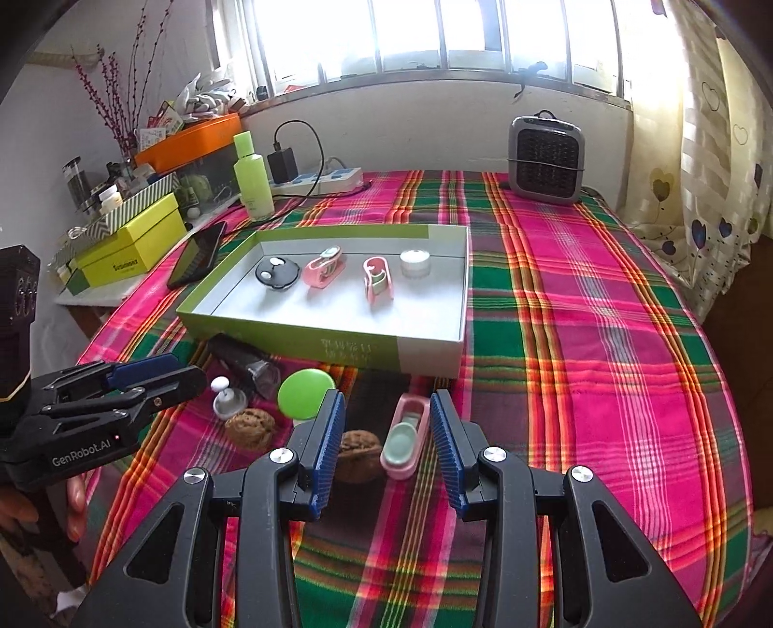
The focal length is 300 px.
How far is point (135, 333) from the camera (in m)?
0.27
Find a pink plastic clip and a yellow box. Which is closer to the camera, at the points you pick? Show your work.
Pink plastic clip: at (411, 406), depth ~ 15.7 cm
Yellow box: at (143, 240), depth ~ 38.1 cm
Comparison: 15.7 < 38.1
Closer: pink plastic clip
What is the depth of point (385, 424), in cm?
16.9
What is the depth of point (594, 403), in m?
0.15
